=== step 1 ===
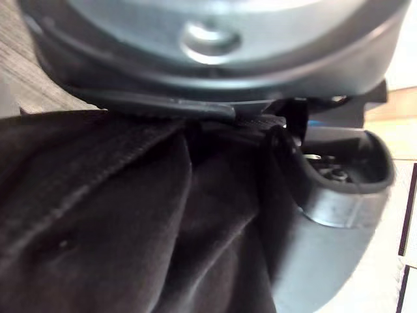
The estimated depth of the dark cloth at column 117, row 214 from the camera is 5.1cm.
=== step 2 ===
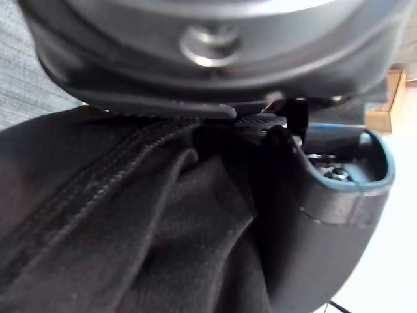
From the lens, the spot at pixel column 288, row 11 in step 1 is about 3.9cm away.
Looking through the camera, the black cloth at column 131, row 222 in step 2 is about 5.1cm away.
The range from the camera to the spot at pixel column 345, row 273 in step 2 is 6.5cm.
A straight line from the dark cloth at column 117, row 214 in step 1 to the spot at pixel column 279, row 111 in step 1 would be 6.3cm long.
